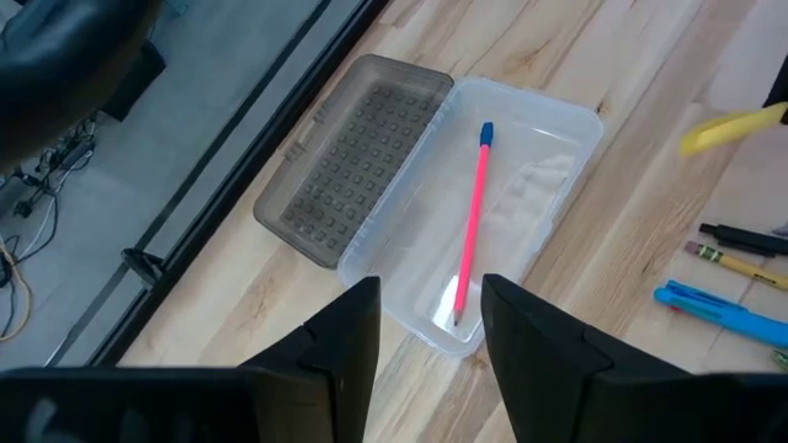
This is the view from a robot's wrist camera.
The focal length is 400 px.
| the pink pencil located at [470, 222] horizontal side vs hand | right |
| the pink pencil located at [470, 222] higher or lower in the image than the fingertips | higher |
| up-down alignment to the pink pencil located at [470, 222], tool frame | down: 6 cm |
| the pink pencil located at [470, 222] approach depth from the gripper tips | 22 cm |
